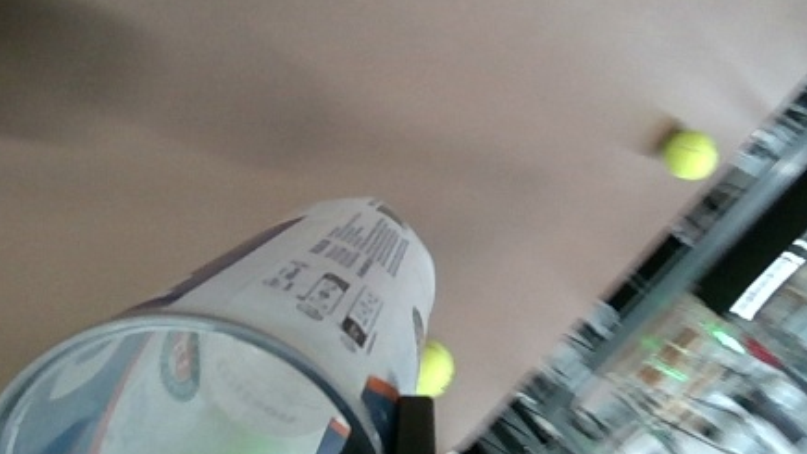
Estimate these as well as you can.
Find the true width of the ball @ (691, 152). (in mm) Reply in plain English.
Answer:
The real width of the ball @ (691, 152) is roughly 67 mm.
